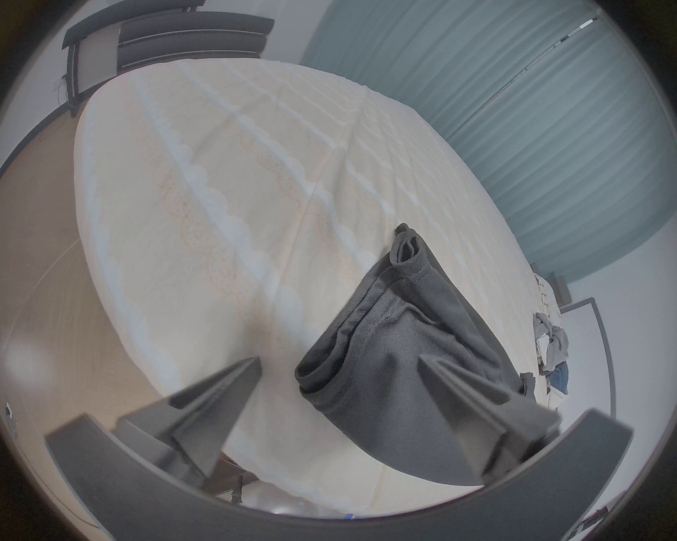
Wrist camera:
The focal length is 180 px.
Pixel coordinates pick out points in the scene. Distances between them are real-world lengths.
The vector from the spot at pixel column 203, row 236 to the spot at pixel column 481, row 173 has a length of 170.5cm.
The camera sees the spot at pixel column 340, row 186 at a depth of 16.6cm.
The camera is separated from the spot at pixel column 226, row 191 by 10.9cm.
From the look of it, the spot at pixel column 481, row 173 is 107.4cm from the camera.
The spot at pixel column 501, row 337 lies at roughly 23.8cm from the camera.
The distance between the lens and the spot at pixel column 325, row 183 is 15.4cm.
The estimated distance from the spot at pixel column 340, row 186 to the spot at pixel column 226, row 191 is 10.1cm.
